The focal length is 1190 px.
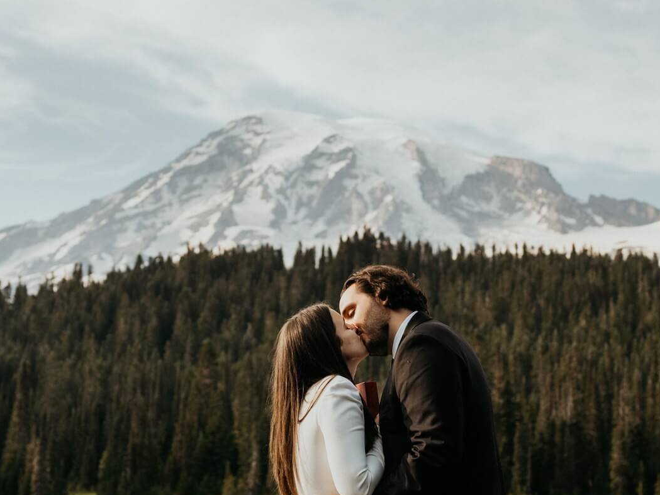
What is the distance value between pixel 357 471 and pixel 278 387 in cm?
73

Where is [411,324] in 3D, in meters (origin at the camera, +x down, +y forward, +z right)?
(0.48, 7.25, 0.50)

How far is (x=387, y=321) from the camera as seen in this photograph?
7368 millimetres

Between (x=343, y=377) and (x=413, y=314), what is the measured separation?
0.65m

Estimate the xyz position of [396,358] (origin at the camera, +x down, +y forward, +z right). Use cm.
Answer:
(67, 709, 40)

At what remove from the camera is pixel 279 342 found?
723cm

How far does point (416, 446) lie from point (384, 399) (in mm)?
581

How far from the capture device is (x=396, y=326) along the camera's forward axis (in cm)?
734

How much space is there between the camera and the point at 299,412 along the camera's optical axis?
7.08 meters

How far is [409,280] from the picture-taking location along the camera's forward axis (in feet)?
24.6

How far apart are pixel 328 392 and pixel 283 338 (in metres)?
0.53

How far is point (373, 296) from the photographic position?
24.1 ft

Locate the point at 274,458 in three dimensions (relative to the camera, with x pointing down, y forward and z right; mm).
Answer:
(1297, 7280, -338)

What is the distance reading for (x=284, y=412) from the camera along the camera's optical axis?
23.4 feet

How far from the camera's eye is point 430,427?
6.81 m

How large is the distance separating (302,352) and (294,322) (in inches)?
8.3

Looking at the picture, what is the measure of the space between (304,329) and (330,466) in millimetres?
830

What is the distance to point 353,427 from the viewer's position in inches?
270
